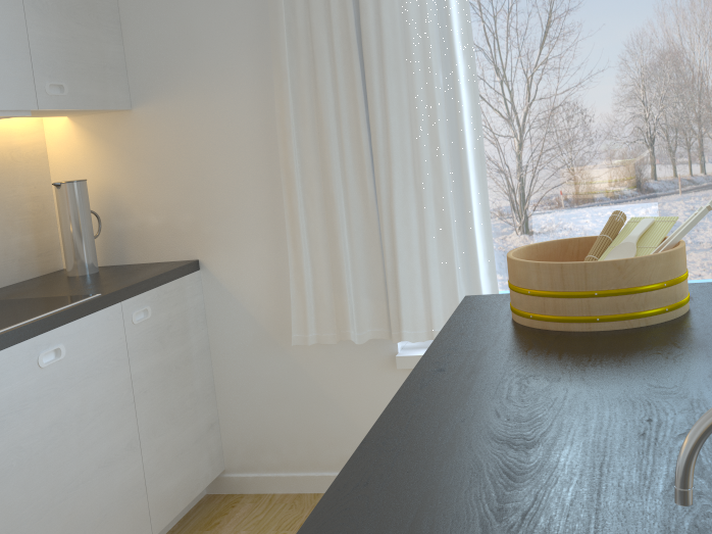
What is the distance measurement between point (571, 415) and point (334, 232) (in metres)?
2.06

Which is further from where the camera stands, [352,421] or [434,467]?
[352,421]

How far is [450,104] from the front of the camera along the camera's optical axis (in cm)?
316

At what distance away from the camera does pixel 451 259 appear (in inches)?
125

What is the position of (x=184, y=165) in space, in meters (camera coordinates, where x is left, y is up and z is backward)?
(0.66, 0.39, -3.51)

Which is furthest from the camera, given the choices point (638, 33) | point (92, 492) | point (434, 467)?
point (638, 33)

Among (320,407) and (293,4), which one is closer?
(293,4)

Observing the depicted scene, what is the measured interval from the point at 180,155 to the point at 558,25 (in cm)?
150

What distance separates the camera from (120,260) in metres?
3.65

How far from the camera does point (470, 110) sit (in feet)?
10.3

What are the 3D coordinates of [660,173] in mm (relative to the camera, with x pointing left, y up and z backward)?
(-1080, 332, -3137)

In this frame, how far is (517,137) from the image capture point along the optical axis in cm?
325

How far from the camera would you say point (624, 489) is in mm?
1022

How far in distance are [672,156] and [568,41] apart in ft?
1.80

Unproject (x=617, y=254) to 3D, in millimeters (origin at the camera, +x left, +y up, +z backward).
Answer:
(-569, 26, -1936)

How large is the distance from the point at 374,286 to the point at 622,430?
6.96 ft

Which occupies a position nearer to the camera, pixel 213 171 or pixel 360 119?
pixel 360 119

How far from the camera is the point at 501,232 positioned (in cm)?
332

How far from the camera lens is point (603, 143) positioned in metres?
3.17

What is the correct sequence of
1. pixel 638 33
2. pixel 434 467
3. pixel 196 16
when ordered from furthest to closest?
pixel 196 16
pixel 638 33
pixel 434 467

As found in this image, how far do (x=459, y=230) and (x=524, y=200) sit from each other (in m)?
0.28

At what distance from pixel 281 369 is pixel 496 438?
93.2 inches

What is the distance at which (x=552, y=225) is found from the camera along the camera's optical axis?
3268 millimetres
